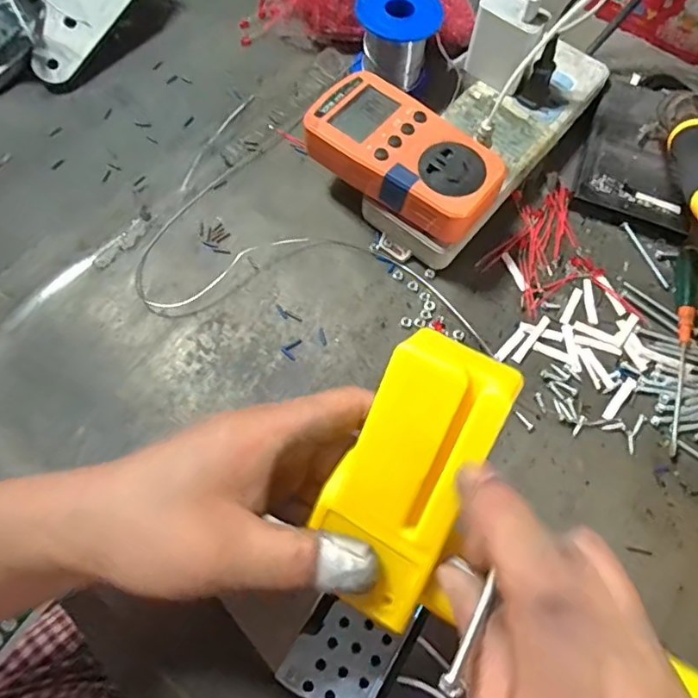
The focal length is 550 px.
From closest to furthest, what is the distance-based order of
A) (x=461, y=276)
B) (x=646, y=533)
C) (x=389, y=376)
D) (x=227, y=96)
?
1. (x=389, y=376)
2. (x=646, y=533)
3. (x=461, y=276)
4. (x=227, y=96)

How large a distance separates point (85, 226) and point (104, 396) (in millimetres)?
123

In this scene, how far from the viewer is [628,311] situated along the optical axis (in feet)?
1.199

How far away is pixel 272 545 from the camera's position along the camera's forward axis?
19.3 centimetres

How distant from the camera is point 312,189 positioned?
397mm

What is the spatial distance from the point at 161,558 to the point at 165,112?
0.355 meters

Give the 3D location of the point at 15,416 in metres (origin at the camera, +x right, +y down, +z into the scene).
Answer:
(-0.197, 0.038, 0.343)

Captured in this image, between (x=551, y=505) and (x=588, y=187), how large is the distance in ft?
0.742

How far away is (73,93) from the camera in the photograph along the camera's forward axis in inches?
16.93

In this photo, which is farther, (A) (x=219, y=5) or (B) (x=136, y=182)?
(A) (x=219, y=5)

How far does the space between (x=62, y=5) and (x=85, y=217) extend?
0.181m

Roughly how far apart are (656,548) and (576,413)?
0.085 metres

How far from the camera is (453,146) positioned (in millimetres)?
332

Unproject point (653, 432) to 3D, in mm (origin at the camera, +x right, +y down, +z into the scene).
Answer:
(190, 51, 339)

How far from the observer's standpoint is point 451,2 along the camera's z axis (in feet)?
1.374

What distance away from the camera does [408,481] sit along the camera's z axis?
19.5 centimetres

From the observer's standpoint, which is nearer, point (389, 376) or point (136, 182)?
point (389, 376)

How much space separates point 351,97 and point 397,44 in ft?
0.302

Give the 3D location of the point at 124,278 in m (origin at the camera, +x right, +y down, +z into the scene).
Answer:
(-0.149, -0.048, 0.371)

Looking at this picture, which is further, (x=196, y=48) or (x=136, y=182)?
(x=196, y=48)

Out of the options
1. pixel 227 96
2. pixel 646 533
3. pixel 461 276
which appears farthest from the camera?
pixel 227 96

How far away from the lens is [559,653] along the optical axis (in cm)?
13.5

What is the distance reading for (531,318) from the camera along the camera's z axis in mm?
364
